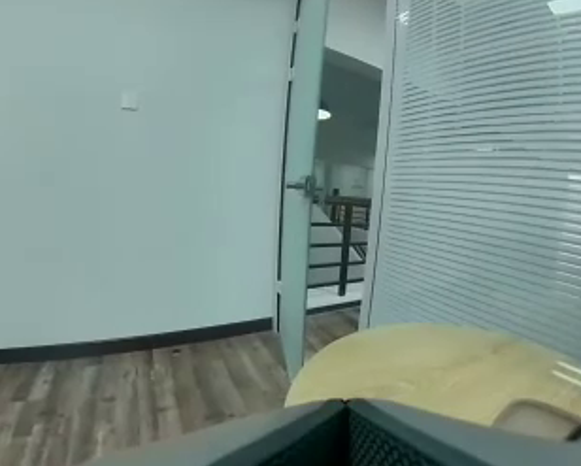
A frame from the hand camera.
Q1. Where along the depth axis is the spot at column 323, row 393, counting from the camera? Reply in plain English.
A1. Looking through the camera, the spot at column 323, row 393 is about 0.37 meters away.

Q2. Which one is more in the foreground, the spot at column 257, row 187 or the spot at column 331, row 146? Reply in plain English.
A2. Between the spot at column 331, row 146 and the spot at column 257, row 187, the nearer to the camera turns out to be the spot at column 257, row 187.

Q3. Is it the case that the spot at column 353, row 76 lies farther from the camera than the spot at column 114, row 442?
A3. yes

